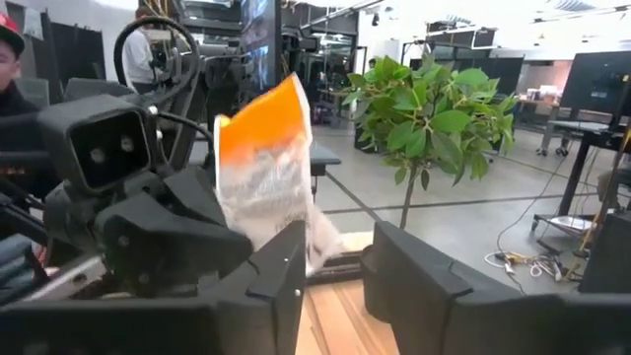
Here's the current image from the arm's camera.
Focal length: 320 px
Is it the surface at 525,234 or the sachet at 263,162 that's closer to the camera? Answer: the sachet at 263,162
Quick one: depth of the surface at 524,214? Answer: 322.8 centimeters from the camera.
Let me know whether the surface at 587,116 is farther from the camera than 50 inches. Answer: yes
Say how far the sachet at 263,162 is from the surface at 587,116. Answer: Estimated: 332.4 centimeters.
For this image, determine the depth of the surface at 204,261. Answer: 16.3 centimeters, roughly.
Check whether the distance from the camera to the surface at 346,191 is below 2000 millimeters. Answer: no
